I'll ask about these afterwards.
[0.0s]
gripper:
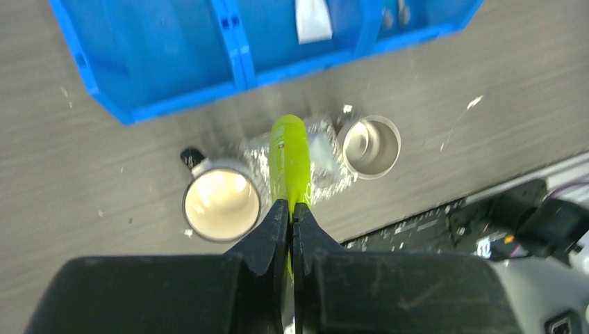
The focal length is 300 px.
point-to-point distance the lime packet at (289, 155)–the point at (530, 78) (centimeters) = 54
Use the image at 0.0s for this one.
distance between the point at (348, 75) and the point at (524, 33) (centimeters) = 31
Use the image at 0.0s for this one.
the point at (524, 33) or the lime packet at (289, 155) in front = lime packet at (289, 155)
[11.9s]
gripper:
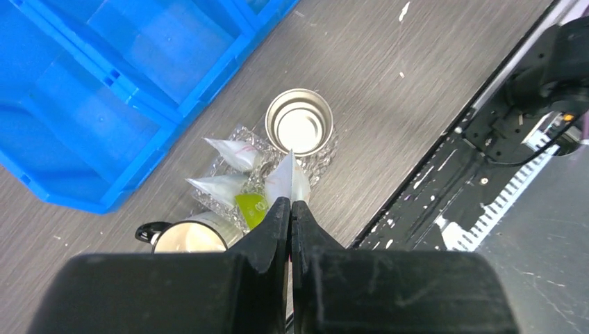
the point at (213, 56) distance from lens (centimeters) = 43
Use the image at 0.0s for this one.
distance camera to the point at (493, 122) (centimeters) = 51
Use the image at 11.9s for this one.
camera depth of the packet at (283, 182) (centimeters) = 15
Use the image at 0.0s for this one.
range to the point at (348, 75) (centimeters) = 44
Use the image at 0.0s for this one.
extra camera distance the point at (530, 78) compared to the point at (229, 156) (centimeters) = 7
